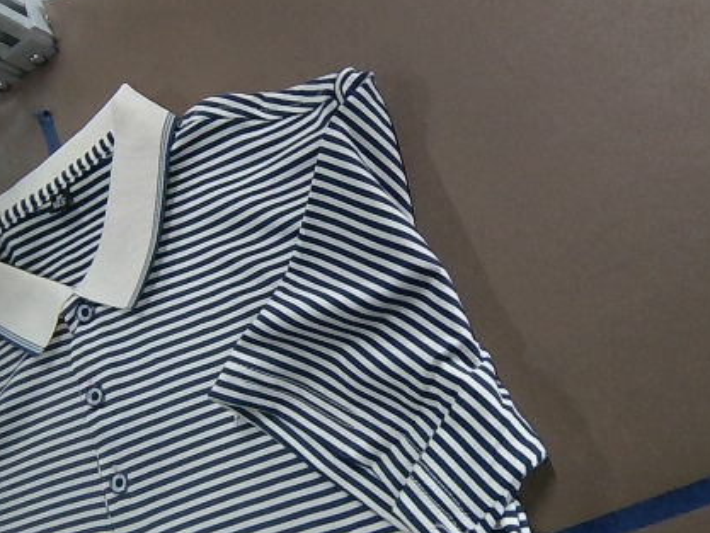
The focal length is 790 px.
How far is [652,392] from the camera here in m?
0.312

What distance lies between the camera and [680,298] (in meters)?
0.314

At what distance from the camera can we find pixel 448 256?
1.208ft

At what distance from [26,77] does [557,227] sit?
364 mm

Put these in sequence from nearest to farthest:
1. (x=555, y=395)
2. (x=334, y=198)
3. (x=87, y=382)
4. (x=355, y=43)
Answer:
(x=555, y=395), (x=334, y=198), (x=355, y=43), (x=87, y=382)

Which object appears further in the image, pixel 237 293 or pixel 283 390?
pixel 237 293

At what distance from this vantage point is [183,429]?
0.417 metres

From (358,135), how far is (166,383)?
0.169m

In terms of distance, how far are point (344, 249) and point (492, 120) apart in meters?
0.093

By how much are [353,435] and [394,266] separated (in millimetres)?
81

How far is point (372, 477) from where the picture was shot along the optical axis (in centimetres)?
35.9

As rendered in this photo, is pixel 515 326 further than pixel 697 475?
Yes

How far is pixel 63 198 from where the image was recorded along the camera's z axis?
0.482 m

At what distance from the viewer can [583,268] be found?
13.23 inches

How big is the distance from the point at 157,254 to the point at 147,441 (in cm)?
10.3

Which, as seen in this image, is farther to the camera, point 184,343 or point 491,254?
point 184,343

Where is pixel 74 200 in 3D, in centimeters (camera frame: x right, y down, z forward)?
(-16.7, -3.9, 48.3)

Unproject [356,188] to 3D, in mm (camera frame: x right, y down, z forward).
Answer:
(1, -37, 374)

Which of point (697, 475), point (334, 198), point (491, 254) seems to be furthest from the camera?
point (334, 198)

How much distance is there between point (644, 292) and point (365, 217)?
131 millimetres

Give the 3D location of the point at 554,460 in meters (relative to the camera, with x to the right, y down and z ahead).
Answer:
(0.085, 0.083, 0.327)

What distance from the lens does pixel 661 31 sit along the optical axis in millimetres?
339

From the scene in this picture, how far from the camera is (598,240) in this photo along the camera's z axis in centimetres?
33.5
